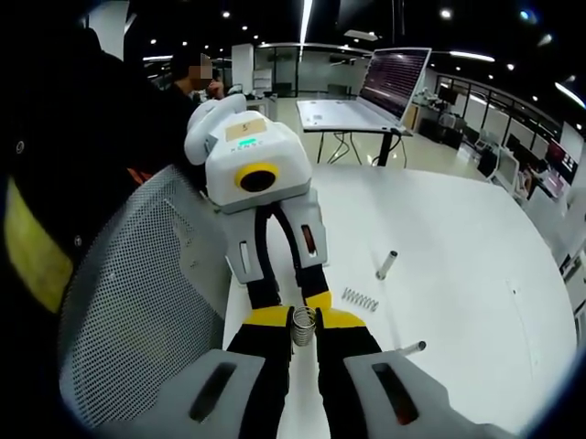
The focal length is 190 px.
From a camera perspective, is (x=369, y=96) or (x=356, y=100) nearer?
(x=369, y=96)

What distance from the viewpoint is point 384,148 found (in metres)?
0.63

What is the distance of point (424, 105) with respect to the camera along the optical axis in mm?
3479

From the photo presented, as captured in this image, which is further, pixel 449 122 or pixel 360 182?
pixel 449 122

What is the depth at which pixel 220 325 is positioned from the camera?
0.24m

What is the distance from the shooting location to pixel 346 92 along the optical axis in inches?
185.40

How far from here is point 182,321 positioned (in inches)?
7.35

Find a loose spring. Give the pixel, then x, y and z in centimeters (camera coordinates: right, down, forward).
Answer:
(360,299), at (8.4, 10.8, 24.9)

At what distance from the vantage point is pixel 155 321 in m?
0.15

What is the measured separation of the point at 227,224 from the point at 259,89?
6570mm

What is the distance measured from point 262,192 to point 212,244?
18.4cm

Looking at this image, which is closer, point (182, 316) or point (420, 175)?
point (182, 316)

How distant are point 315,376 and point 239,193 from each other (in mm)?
213

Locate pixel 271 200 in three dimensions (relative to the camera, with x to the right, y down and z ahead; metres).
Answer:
(-0.023, -0.018, 0.152)

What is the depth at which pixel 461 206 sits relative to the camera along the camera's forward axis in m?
0.42

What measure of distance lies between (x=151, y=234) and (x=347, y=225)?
1.047 ft

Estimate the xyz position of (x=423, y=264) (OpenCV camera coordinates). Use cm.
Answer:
(21.7, 7.4, 28.8)

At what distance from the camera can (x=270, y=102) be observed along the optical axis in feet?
5.68
